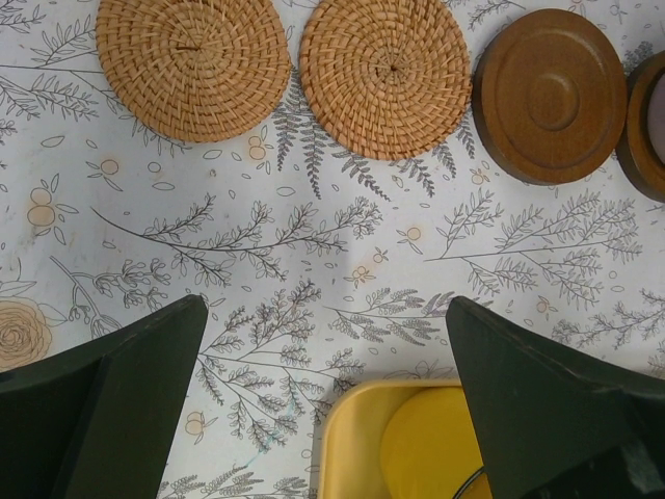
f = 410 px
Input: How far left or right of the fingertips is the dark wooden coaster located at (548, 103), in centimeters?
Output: 14.3 to the right
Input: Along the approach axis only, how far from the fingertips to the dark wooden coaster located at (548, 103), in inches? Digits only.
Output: 6.3
